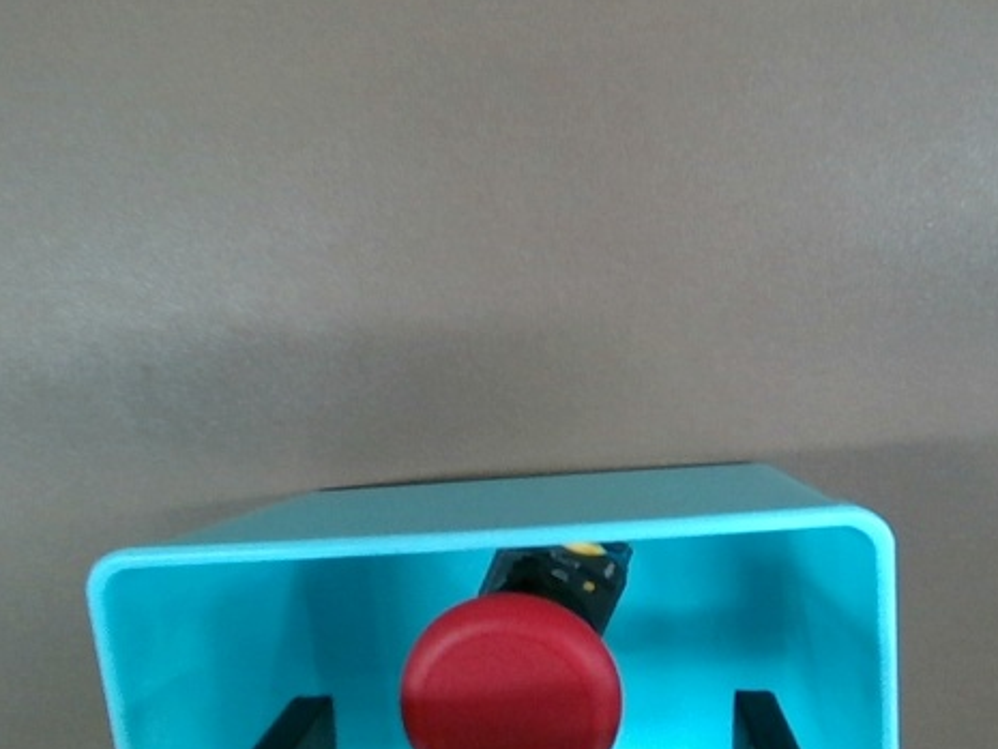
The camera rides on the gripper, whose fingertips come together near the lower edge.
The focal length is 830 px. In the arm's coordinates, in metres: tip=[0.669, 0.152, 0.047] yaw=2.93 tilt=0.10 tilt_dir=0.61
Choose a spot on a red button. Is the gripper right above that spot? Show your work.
Red button: at (509, 705)
Spot straight below the gripper: (536, 725)
Gap right in the picture: about 0.000 m
Gap up in the picture: about 0.016 m
Picture right, in the arm's axes = (cos(yaw), sin(yaw)) = (cos(2.93), sin(2.93)) = (-0.978, 0.210)
Picture up, in the arm's axes = (-sin(yaw), cos(yaw)) = (-0.210, -0.978)
Move = gap right * picture right + gap up * picture up = 0.000 * (-0.978, 0.210) + 0.016 * (-0.210, -0.978) = (-0.003, -0.016) m
Goal = tip + move = (0.669, 0.152) + (-0.003, -0.016) = (0.666, 0.136) m
Distance to move = sqrt((-0.003)^2 + (-0.016)^2) = 0.016 m
Lined up (within 0.02 m)? 0.016 < 0.02, so yes
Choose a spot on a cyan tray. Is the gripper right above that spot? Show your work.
Cyan tray: at (850, 595)
Spot straight below the gripper: (536, 725)
Gap right in the picture: about 0.061 m
Gap up in the picture: about 0.027 m
Picture right, in the arm's axes = (cos(yaw), sin(yaw)) = (cos(2.93), sin(2.93)) = (-0.978, 0.210)
Picture up, in the arm's axes = (-sin(yaw), cos(yaw)) = (-0.210, -0.978)
Move = gap right * picture right + gap up * picture up = 0.061 * (-0.978, 0.210) + 0.027 * (-0.210, -0.978) = (-0.065, -0.014) m
Goal = tip + move = (0.669, 0.152) + (-0.065, -0.014) = (0.604, 0.138) m
Distance to move = sqrt((-0.065)^2 + (-0.014)^2) = 0.066 m
Lined up (within 0.02 m)? 0.066 >= 0.02, so no
